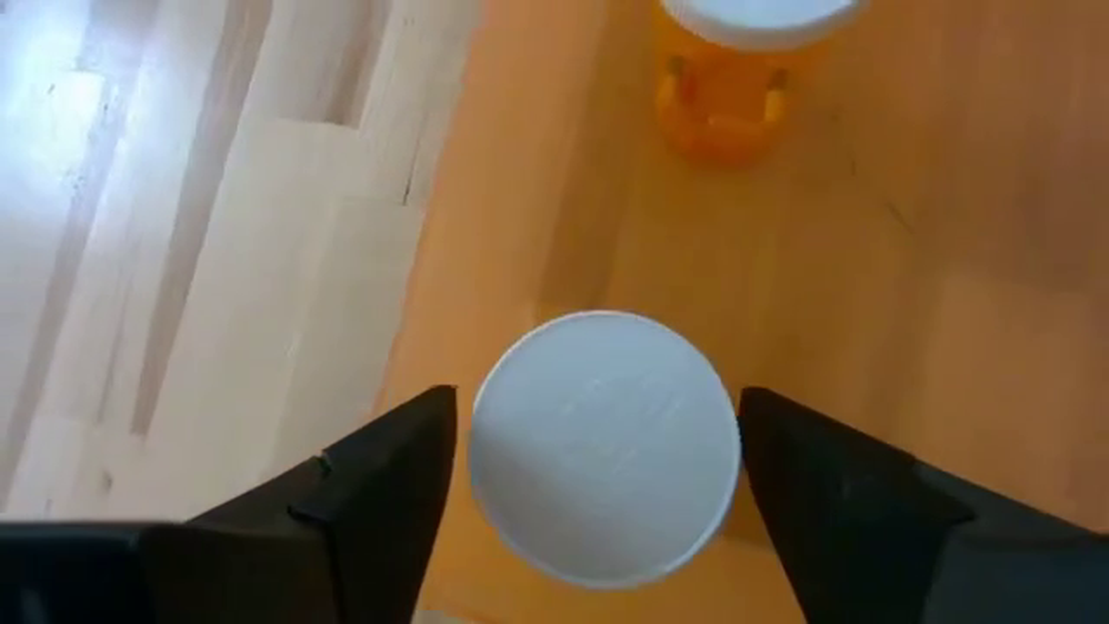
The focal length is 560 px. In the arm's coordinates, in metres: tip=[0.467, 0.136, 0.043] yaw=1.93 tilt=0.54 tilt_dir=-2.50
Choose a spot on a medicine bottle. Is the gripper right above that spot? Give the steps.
Medicine bottle: pixel (603, 444)
Where the gripper would land: (610, 414)
Offset right in the image ≈ -0.001 m
Offset up in the image ≈ -0.005 m
Image right, in the arm's axes = (cos(yaw), sin(yaw)) = (cos(1.93), sin(1.93)) = (-0.352, 0.936)
Image up, in the arm's axes = (-sin(yaw), cos(yaw)) = (-0.936, -0.352)
Move = offset right × image right + offset up × image up = -0.001 × (-0.352, 0.936) + (-0.005) × (-0.936, -0.352) = (0.005, 0.001) m
Target = tip + move = (0.467, 0.136) + (0.005, 0.001) = (0.472, 0.137) m
Distance to move = √(0.005² + 0.001²) = 0.005 m
Lined up (within 0.02 m)? 0.005 < 0.02, so yes
